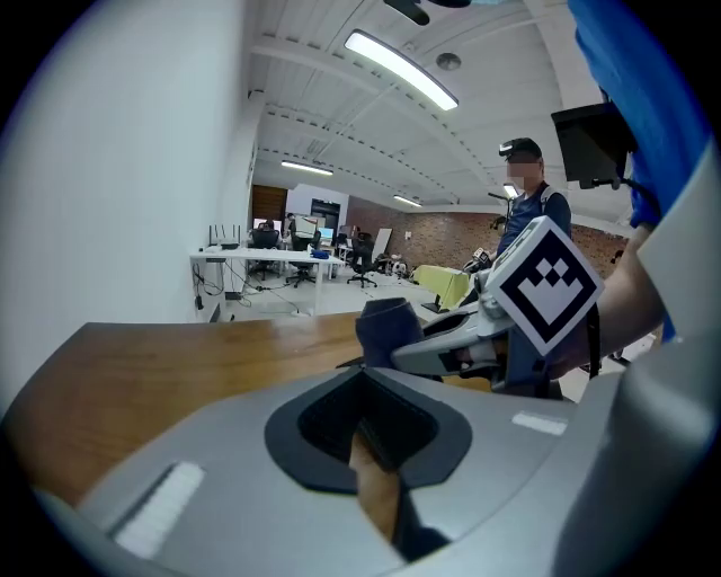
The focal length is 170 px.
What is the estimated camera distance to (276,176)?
3.810 meters

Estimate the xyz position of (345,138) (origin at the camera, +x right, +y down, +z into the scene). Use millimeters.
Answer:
(-254, -2587, 2395)

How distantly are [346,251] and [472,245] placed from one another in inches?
131.15

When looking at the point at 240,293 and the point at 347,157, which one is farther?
the point at 347,157

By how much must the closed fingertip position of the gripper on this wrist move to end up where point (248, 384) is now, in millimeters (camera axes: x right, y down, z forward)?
(-176, 95, 99)

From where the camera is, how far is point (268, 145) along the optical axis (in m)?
2.649

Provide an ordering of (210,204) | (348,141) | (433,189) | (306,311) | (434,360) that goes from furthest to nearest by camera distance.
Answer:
(433,189)
(348,141)
(306,311)
(210,204)
(434,360)

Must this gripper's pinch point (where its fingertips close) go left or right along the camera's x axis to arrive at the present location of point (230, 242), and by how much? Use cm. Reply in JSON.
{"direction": "left", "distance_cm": 116.3}

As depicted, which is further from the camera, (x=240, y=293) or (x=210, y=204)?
(x=240, y=293)

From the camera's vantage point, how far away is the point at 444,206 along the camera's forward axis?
4.470 metres

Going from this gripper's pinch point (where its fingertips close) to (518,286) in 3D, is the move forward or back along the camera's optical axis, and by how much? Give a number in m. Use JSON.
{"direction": "back", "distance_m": 0.028}

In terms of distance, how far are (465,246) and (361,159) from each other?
11.228 ft

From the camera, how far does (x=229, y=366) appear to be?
22.9 centimetres

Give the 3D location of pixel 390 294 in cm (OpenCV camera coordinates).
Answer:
(57.7, 15.0, 319.0)

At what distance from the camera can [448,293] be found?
232.8 cm

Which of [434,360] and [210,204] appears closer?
[434,360]

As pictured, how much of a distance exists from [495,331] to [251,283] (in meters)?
3.135

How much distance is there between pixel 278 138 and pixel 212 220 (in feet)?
7.976

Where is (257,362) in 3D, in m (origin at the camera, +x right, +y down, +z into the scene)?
(-0.180, 0.133, 0.259)

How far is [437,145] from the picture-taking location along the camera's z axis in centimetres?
222.2

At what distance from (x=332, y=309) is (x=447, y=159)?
11.013ft

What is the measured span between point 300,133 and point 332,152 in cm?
87.1

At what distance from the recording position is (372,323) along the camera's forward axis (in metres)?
0.187

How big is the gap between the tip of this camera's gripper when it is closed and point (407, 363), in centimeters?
6.5

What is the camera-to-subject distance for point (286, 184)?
13.177 feet

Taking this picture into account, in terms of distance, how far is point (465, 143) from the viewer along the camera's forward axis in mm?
1938

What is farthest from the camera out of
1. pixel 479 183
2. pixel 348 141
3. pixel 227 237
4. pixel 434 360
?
pixel 479 183
